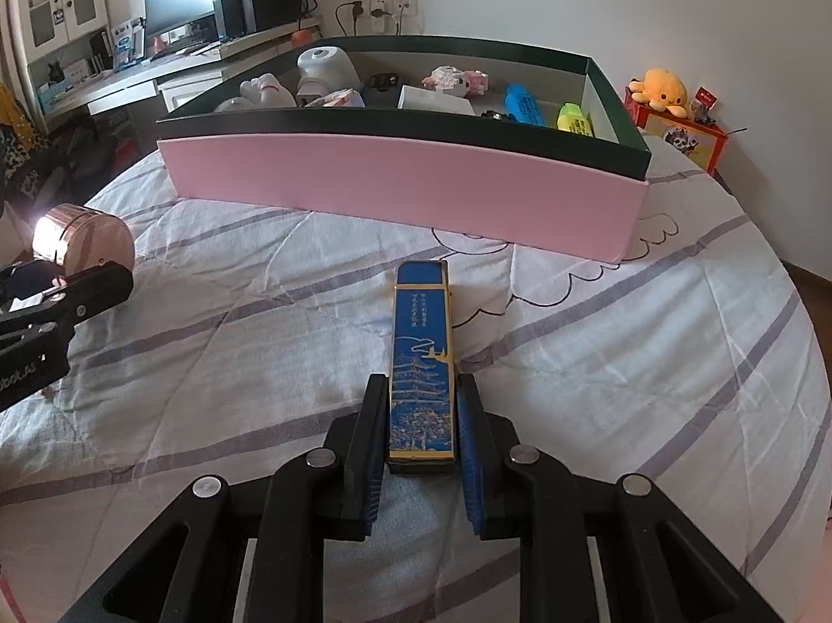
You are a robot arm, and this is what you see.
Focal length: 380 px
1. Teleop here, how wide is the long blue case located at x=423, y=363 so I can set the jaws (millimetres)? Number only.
18
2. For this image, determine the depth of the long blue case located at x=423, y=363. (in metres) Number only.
0.109
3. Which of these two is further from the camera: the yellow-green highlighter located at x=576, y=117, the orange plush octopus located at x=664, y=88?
orange plush octopus
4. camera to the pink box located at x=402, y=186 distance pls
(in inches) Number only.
6.4
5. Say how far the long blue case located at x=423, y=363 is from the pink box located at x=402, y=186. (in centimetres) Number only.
8.7
